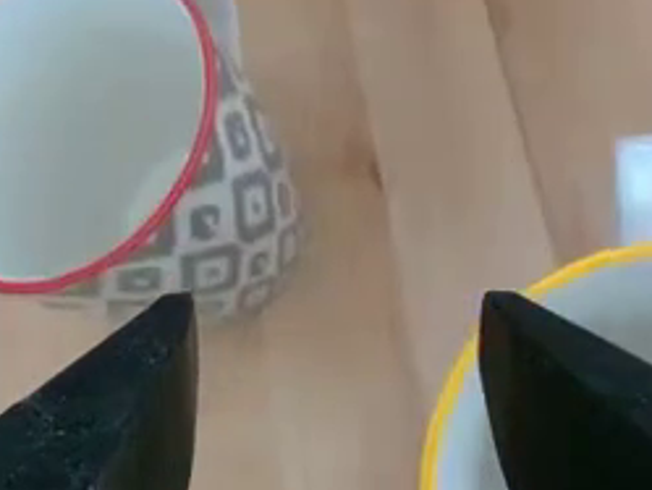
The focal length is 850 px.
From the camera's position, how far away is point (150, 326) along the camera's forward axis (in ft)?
0.307

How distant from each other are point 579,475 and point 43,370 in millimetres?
242

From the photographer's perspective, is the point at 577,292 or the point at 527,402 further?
the point at 577,292

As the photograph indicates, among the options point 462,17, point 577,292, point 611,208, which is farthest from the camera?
point 462,17

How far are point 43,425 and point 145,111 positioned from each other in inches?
6.53

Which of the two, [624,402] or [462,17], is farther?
[462,17]

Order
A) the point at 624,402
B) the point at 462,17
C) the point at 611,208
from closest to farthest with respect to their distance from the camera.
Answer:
1. the point at 624,402
2. the point at 611,208
3. the point at 462,17

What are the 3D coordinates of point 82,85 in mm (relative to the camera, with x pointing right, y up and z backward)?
(-65, 43, -220)

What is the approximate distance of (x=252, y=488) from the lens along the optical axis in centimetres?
26.2

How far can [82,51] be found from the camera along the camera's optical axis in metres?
0.214

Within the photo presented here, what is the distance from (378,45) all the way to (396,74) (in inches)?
0.52

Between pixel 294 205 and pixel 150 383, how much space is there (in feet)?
0.612

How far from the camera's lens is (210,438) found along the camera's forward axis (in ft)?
0.884

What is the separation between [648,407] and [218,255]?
0.145 meters

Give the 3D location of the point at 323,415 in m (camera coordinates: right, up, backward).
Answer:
(-0.001, -0.051, -0.262)

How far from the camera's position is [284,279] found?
26.6 centimetres

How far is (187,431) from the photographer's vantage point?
9.4cm

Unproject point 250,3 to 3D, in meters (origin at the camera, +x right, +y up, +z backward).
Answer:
(-0.028, 0.089, -0.308)

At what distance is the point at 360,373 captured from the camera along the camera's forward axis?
263mm

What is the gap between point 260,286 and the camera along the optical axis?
0.252m

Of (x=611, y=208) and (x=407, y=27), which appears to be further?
(x=407, y=27)

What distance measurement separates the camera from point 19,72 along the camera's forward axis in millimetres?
212

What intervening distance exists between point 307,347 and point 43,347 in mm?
96
